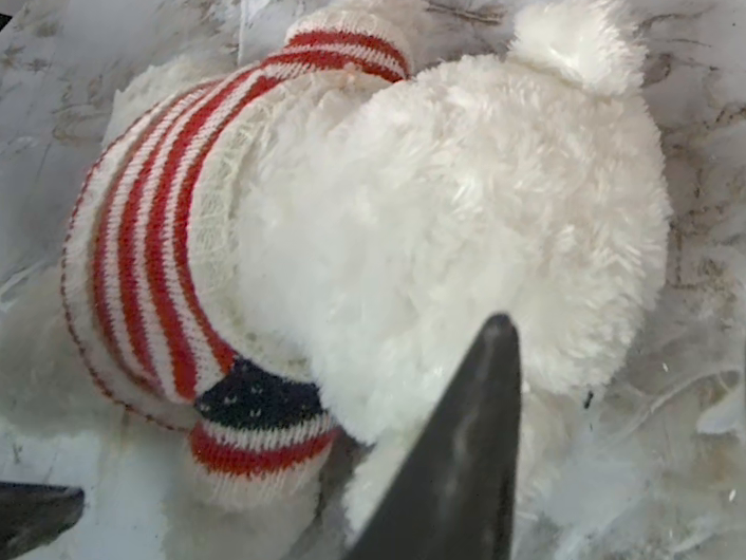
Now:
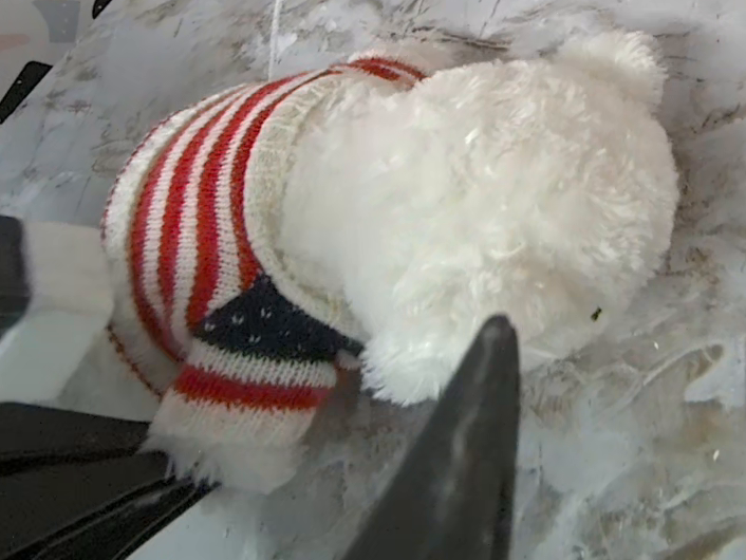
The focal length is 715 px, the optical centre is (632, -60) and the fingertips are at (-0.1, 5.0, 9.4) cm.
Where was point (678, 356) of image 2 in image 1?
[690, 381]
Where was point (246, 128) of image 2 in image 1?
[204, 128]
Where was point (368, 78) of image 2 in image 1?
[335, 75]
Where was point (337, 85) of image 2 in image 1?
[302, 84]
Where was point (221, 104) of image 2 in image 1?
[177, 94]
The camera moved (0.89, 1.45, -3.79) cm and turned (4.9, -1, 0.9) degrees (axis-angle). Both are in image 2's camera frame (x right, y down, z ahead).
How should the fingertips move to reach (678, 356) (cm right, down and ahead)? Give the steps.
Match in image 1: (690, 381)
Lens distortion: small
With the camera's turn undone = (690, 381) rotated by (-4.9, 1, -0.9) degrees = (714, 470)
Shift in y = 470 - 356 = 114 px
Pixels from centre = 470 - (-60) = 530 px
Depth = (focal length * move down - pixels from centre * move ahead) / shift = (715 * 1.45 - 530 * (-3.79)) / 114 = (1036.75 - (-2008.7)) / 114 = 3045.45 / 114 = 26.7 cm
Right of the camera: about 1.8 cm
Down from the camera: about 14.5 cm
Offset = (right, down, depth) - fingertips = (1.8, 14.5, 26.7) - (-0.1, 5.0, 9.4) = (1.9, 9.5, 17.3) cm
If I closed now, would that point be between the fingertips? no
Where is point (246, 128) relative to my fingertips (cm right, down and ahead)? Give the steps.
Match in image 1: (204, 128)
Lens distortion: small
With the camera's turn undone = (204, 128) rotated by (-4.9, 1, -0.9) degrees = (213, 200)
Shift in y = 200 - 128 = 72 px
Pixels from centre = 200 - (-60) = 260 px
Depth = (focal length * move down - pixels from centre * move ahead) / shift = (715 * 1.45 - 260 * (-3.79)) / 72 = (1036.75 - (-985.4)) / 72 = 2022.15 / 72 = 28.1 cm
Right of the camera: about -15.1 cm
Down from the camera: about 6.9 cm
Offset = (right, down, depth) - fingertips = (-15.1, 6.9, 28.1) - (-0.1, 5.0, 9.4) = (-15.0, 1.9, 18.7) cm
If I closed now, would that point be between the fingertips? no
